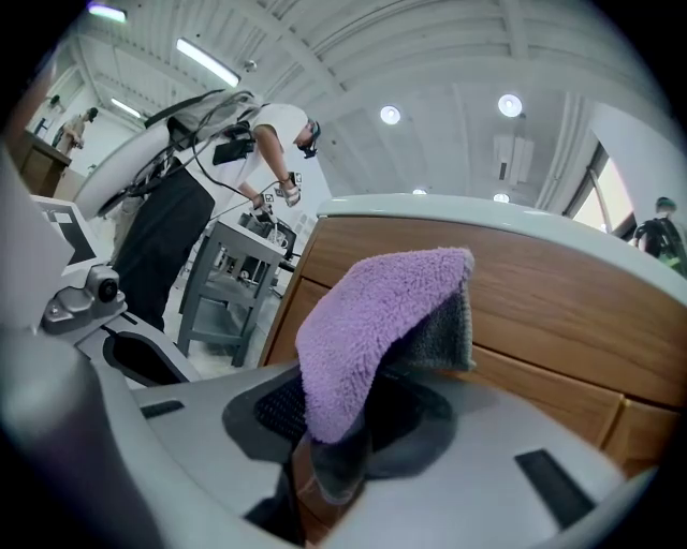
Q: Distance from the point at (222,281) to the point at (311,191), in m? Format: JSON
A: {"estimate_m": 3.67}
Q: From the point at (464,228), how far is the point at (251,283), in m? Format: JSON
A: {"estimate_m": 2.31}
Q: What is the distance between the camera and the point at (464,228), in m? Format: JSON
A: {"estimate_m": 0.09}
